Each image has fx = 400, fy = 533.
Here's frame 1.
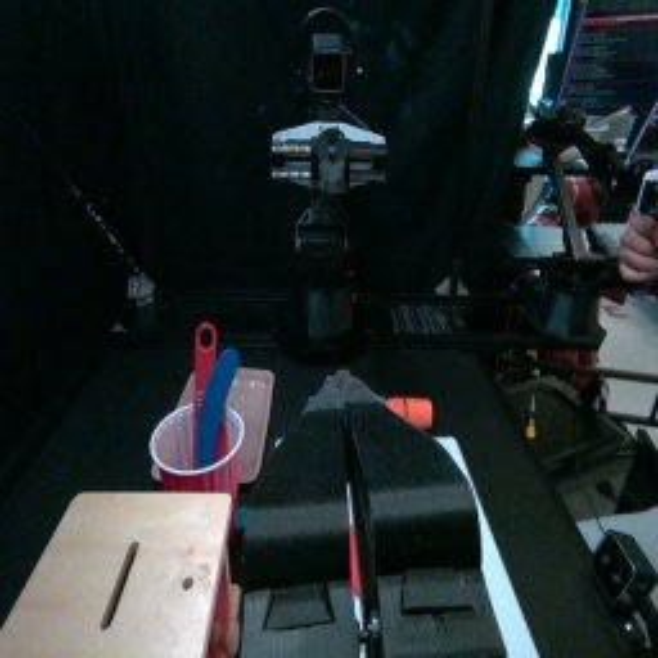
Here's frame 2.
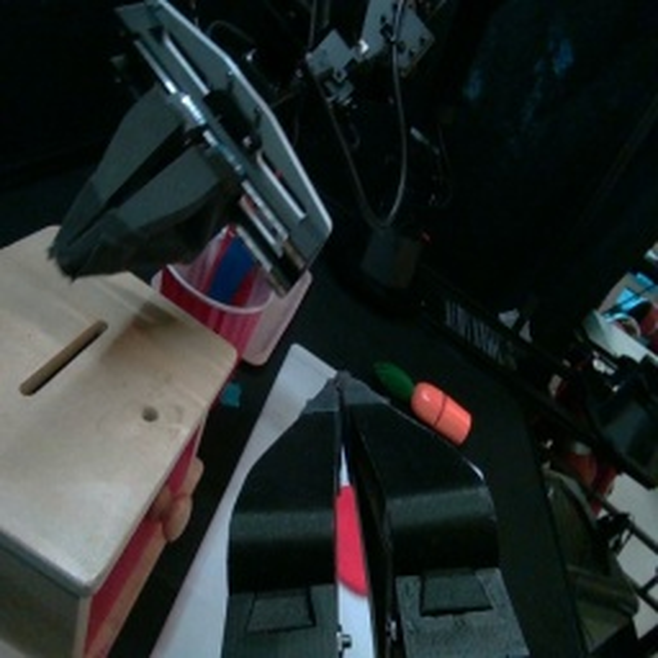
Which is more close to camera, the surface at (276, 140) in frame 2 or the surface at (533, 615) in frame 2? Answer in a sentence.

The nearer to the camera, of the surface at (276, 140) in frame 2 and the surface at (533, 615) in frame 2, is the surface at (276, 140) in frame 2.

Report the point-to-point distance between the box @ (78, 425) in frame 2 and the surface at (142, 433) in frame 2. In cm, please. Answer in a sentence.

distance from the box @ (78, 425) in frame 2 to the surface at (142, 433) in frame 2 is roughly 2.8 cm

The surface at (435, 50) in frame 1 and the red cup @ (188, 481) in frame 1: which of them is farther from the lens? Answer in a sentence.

From the camera's viewpoint, the farther of the surface at (435, 50) in frame 1 and the red cup @ (188, 481) in frame 1 is the surface at (435, 50) in frame 1.

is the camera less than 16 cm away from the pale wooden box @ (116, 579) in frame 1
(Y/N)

N

